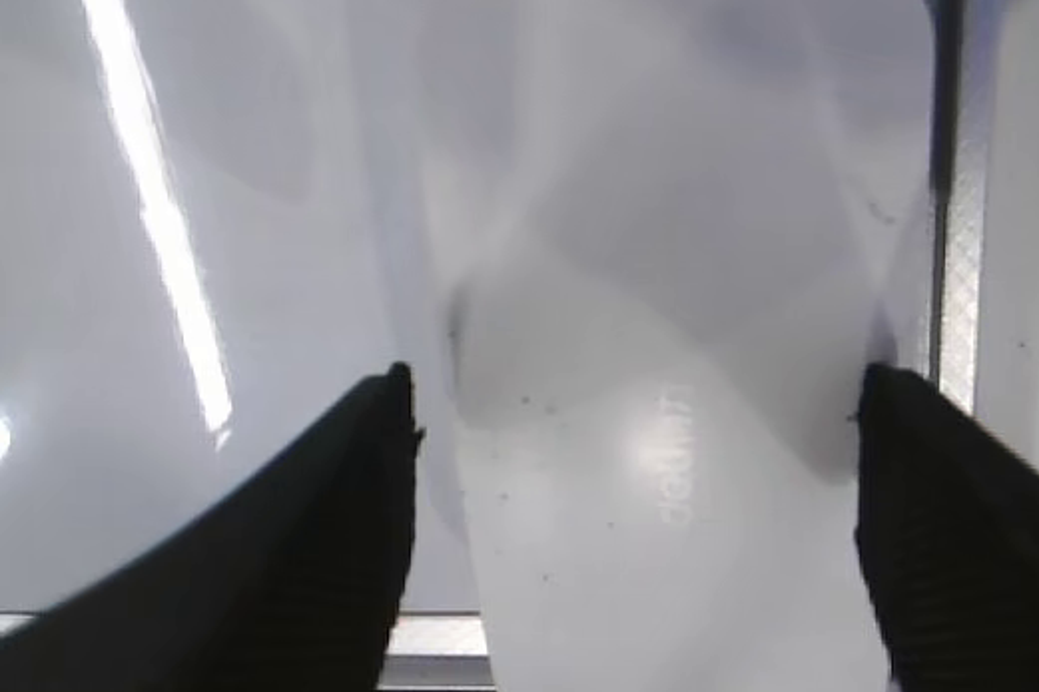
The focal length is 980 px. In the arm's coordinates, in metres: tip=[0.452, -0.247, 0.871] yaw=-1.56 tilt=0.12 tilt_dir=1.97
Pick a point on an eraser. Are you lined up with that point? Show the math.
Eraser: pixel (679, 290)
Going straight down, the gripper lands at: (639, 392)
Offset right in the image ≈ 0.005 m
Offset up in the image ≈ 0.015 m
Image right, in the arm's axes = (cos(yaw), sin(yaw)) = (cos(-1.56), sin(-1.56)) = (0.011, -1.000)
Image up, in the arm's axes = (-sin(yaw), cos(yaw)) = (1.000, 0.011)
Move = offset right × image right + offset up × image up = 0.005 × (0.011, -1.000) + 0.015 × (1.000, 0.011) = (0.015, -0.005) m
Target = tip + move = (0.452, -0.247) + (0.015, -0.005) = (0.467, -0.252) m
Length of the move = √(0.015² + (-0.005)²) = 0.016 m
Lined up (within 0.02 m)? 0.016 < 0.02, so yes
